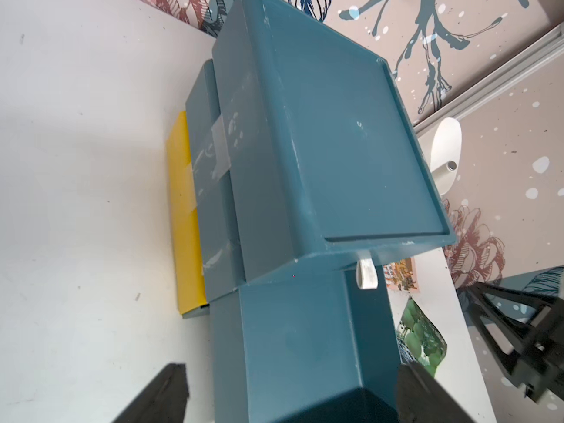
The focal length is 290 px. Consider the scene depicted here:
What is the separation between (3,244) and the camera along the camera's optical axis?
269 mm

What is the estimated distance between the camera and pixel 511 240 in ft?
2.19

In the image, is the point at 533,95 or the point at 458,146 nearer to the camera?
the point at 458,146

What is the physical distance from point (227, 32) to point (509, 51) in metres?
0.79

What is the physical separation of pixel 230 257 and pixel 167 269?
14.7cm

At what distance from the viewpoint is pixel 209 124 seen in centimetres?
26.6

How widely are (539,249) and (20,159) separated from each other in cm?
89.8

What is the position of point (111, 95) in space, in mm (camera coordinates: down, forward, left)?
(-137, 378, 215)

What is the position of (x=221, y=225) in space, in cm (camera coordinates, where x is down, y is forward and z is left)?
(1.0, 23.8, 4.8)

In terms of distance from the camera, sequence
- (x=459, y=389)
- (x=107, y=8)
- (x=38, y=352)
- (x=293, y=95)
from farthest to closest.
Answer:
(x=459, y=389) > (x=107, y=8) > (x=38, y=352) > (x=293, y=95)

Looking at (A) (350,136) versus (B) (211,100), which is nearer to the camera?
(A) (350,136)

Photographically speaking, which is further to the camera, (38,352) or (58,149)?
(58,149)

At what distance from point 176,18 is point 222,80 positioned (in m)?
0.34

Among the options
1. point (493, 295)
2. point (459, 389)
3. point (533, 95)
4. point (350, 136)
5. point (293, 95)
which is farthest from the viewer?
point (533, 95)

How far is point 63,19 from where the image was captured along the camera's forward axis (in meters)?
0.38

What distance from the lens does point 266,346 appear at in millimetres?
298

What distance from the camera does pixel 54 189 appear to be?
306 mm

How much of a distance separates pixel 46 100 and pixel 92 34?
0.397 ft

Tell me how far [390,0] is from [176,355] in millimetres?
670

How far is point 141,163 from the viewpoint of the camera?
1.203 feet

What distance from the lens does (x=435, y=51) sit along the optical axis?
0.68 m

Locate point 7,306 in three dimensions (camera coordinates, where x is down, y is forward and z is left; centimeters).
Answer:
(7.5, 25.6, 23.1)

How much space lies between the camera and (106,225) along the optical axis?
0.32 metres
